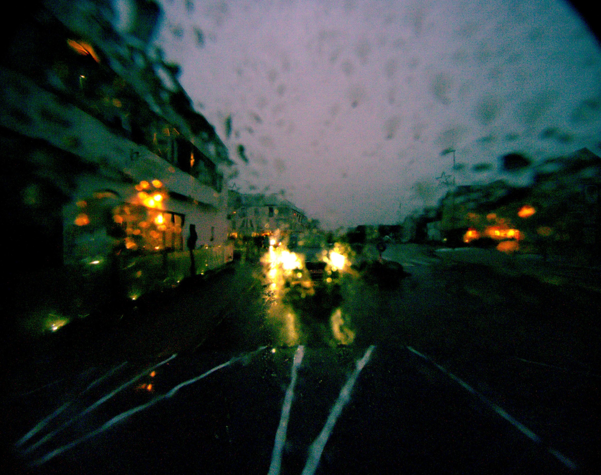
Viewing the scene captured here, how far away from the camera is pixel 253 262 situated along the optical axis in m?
13.5

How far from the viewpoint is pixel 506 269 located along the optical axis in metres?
8.67

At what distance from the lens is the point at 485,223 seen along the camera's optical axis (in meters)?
35.1

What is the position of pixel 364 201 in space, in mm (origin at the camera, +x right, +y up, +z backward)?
(2341, 1414, -7887)

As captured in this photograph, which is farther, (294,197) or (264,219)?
(294,197)

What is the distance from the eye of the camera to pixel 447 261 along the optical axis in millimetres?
12039

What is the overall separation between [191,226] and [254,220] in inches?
1716

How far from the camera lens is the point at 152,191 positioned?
25.3 ft

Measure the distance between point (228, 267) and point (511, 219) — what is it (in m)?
38.7

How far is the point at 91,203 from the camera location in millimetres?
5526

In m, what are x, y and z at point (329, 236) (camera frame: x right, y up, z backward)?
(4.19, 0.53, -32.02)

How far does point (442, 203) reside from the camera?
56.4 metres

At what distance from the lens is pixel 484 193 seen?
3713cm

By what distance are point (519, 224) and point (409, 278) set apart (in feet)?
107

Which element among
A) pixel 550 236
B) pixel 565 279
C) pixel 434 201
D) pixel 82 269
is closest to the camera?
pixel 82 269

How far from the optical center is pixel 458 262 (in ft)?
37.6

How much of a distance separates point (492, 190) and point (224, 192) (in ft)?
142

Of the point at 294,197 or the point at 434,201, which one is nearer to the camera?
the point at 434,201

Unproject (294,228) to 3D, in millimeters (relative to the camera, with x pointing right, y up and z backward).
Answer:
(-2078, 3437, -61956)

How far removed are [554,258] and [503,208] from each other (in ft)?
84.2

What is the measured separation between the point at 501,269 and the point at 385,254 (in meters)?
5.10

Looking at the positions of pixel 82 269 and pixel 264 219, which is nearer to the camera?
pixel 82 269

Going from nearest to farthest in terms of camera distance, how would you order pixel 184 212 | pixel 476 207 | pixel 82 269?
pixel 82 269 < pixel 184 212 < pixel 476 207
